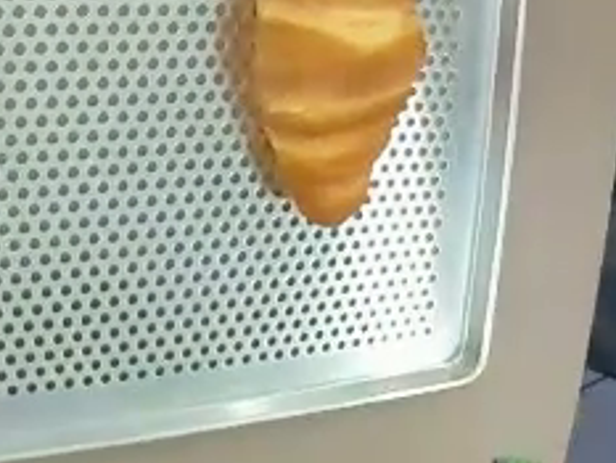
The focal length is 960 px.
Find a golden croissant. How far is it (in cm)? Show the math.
Position in the image: (342, 38)
Endpoints: (251, 36), (423, 47)
Size in the image = √((423 - 251)² + (47 - 36)²) = 172 px
Physical size ≈ 6.6 cm
Distance = focal length × physical size / size in the image = 960 × 6.6 / 172 = 36.8 cm
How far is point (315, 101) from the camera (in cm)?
35.7
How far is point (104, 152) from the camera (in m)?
0.374
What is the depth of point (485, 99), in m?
0.432
